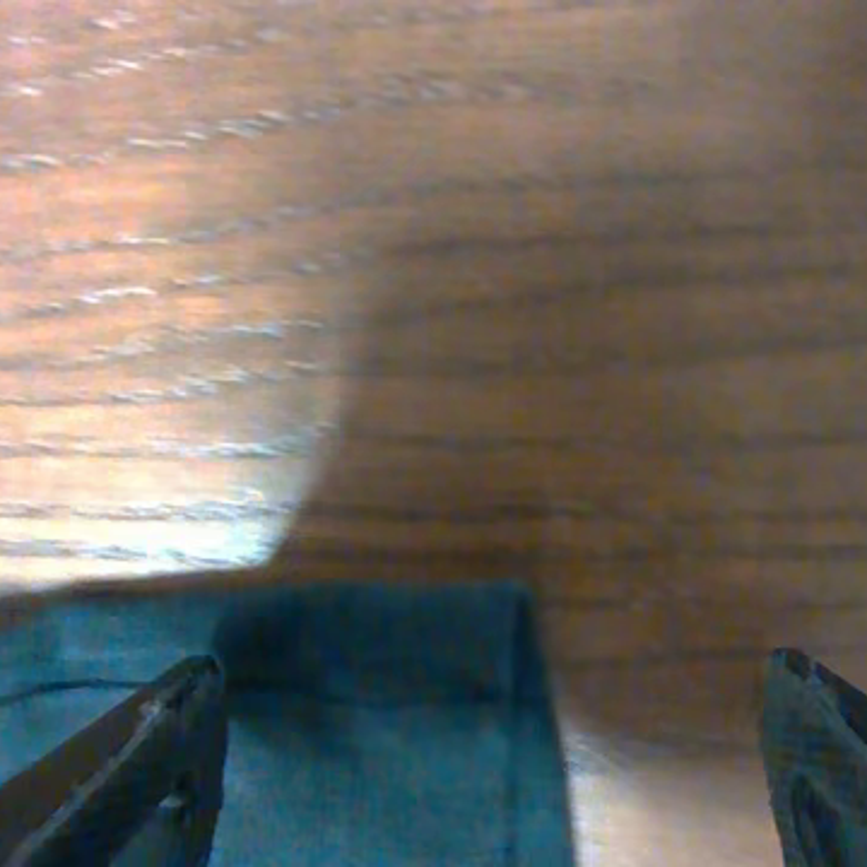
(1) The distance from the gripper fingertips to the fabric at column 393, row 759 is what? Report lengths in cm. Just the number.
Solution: 1.7
